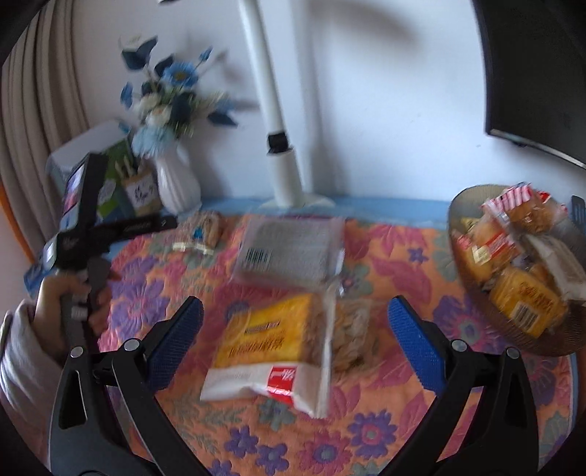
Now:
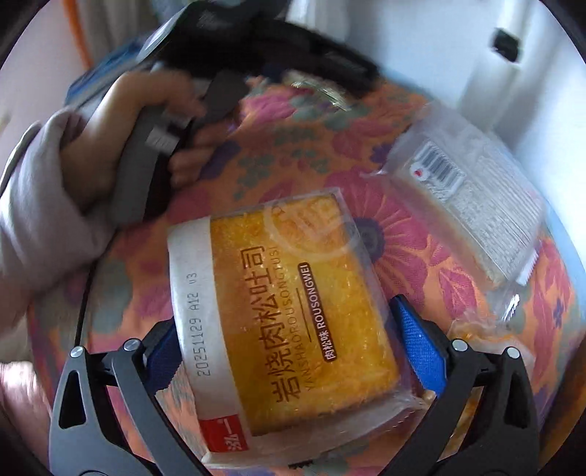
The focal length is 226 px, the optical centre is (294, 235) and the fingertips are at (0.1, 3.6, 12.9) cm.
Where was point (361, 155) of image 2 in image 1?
[226, 272]
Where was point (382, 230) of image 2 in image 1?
[247, 301]
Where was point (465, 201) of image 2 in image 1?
[276, 262]
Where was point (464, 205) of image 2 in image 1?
[277, 264]
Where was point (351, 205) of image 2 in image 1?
[229, 299]
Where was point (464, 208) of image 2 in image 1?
[277, 265]
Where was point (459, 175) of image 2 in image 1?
[268, 252]
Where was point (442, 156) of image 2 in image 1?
[255, 250]
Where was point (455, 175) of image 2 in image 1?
[266, 253]
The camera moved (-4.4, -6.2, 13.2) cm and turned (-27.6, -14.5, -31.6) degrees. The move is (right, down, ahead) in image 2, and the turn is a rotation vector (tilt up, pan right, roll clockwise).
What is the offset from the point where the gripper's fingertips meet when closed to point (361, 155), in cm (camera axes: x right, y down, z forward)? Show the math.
Same point in image 1: (226, 272)
Lens distortion: too large to triangulate
Depth ≈ 15.6 cm
Right of the camera ≈ 5.0 cm
Down from the camera ≈ -5.9 cm
Offset = (right, down, depth) - fingertips = (5.0, -5.9, 15.6) - (0.1, 3.6, 12.9) = (4.9, -9.5, 2.7) cm
If I closed now, would that point be between the fingertips? no
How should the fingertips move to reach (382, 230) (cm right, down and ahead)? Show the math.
Same point in image 1: (247, 301)
Lens distortion: too large to triangulate
Depth ≈ 12.8 cm
Right of the camera ≈ 5.3 cm
Down from the camera ≈ -0.3 cm
Offset = (right, down, depth) - fingertips = (5.3, -0.3, 12.8) - (0.1, 3.6, 12.9) = (5.2, -3.9, -0.1) cm
If I closed now, would that point be between the fingertips? no
